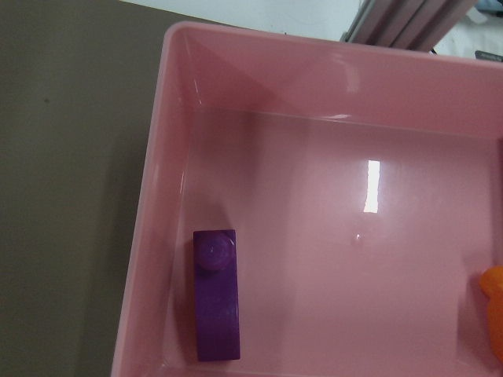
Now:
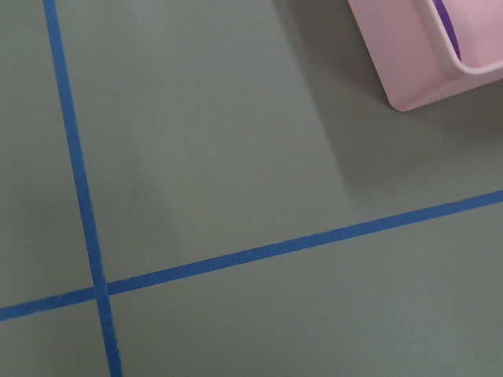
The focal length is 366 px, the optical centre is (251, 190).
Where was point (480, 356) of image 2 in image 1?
out of view
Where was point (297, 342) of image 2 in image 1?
out of view
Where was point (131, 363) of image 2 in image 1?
out of view
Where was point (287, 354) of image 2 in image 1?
out of view
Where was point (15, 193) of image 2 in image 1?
out of view
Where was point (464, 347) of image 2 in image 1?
out of view
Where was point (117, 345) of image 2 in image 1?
out of view
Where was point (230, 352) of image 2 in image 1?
out of view
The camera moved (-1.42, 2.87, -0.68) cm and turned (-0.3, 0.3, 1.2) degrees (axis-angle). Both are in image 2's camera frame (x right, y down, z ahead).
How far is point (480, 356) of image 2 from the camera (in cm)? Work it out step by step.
Match in image 1: out of view, so can't triangulate
Depth by eye ≈ 30.9 cm
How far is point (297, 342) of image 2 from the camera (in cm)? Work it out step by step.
Match in image 1: out of view, so can't triangulate
Depth by eye ≈ 30.0 cm
